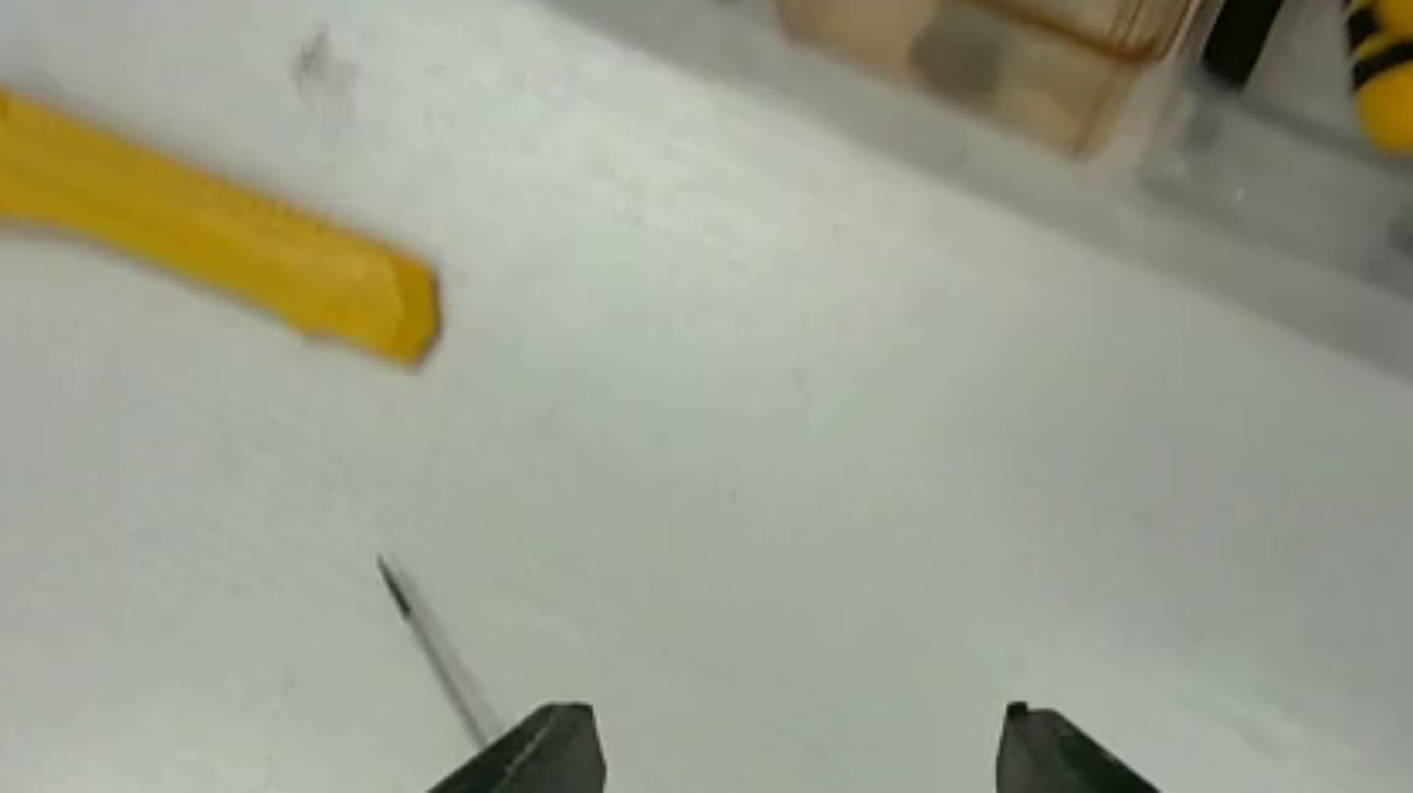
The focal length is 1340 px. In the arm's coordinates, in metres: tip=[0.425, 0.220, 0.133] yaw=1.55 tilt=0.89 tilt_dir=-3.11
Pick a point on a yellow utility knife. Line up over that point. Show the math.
Yellow utility knife: at (160, 221)
Where the gripper would land: (841, 670)
Gap right in the image ≈ -0.145 m
Gap up in the image ≈ 0.095 m
Image right, in the arm's axes = (cos(yaw), sin(yaw)) = (cos(1.55), sin(1.55)) = (0.021, 1.000)
Image up, in the arm's axes = (-sin(yaw), cos(yaw)) = (-1.000, 0.021)
Move = gap right × image right + gap up × image up = -0.145 × (0.021, 1.000) + 0.095 × (-1.000, 0.021) = (-0.098, -0.143) m
New position = tip + move = (0.425, 0.220) + (-0.098, -0.143) = (0.327, 0.077) m
Distance to move = √((-0.098)² + (-0.143)²) = 0.173 m
Already lined up (within 0.02 m)? 0.173 ≥ 0.02, so no
